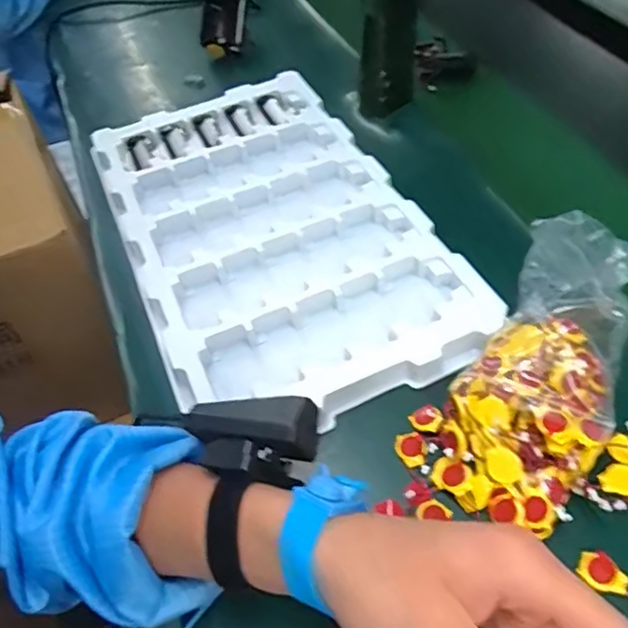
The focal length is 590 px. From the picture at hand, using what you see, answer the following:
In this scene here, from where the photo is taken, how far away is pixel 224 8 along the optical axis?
716 mm

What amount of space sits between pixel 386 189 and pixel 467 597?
37.4 cm

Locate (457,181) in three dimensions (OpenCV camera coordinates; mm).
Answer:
(153, -141, 626)

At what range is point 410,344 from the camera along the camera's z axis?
1.391ft

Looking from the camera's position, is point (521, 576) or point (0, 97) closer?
point (521, 576)

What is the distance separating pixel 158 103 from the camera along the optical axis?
0.717m

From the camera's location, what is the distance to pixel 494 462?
14.11 inches

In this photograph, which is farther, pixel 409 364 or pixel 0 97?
pixel 0 97

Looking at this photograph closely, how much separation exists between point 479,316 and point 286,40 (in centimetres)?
47.7

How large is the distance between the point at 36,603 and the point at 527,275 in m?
0.388

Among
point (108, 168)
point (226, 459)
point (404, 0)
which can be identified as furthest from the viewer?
point (108, 168)

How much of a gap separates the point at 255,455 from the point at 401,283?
0.234 meters

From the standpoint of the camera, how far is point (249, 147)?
611 millimetres

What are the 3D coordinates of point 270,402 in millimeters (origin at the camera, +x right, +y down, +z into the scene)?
(-24, 48, 321)

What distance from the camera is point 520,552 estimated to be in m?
0.221

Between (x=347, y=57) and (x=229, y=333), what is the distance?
0.462 meters

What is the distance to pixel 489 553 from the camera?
0.733 feet

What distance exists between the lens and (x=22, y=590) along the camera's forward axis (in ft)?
1.094

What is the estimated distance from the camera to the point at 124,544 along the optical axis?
30.1cm

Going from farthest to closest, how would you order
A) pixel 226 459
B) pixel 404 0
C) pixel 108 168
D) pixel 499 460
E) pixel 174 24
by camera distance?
pixel 174 24 → pixel 108 168 → pixel 404 0 → pixel 499 460 → pixel 226 459

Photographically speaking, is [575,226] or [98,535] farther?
[575,226]

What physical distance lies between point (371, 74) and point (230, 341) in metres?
0.312

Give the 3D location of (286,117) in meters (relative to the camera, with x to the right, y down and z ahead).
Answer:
(-0.029, -0.213, 0.640)
